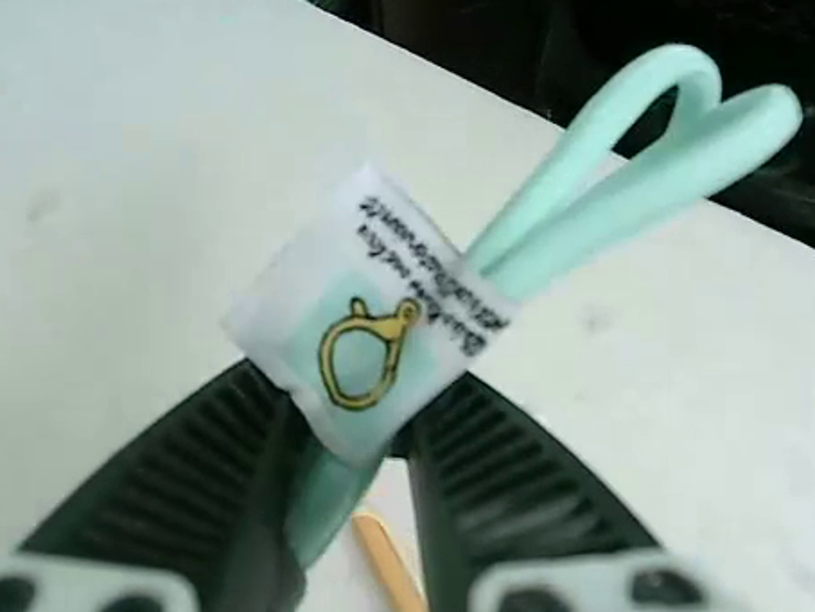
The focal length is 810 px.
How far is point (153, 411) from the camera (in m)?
0.359
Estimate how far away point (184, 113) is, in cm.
45.5
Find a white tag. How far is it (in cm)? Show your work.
Location: (367, 316)
Edge pixels: (289, 392), (444, 237)
Apparent size = √((444 - 289)² + (392 - 237)²) = 219 px
Real size ≈ 3.1 cm
Distance from the camera = focal length · real size / apparent size = 810 · 3.1 / 219 = 11.5 cm
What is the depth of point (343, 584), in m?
0.326
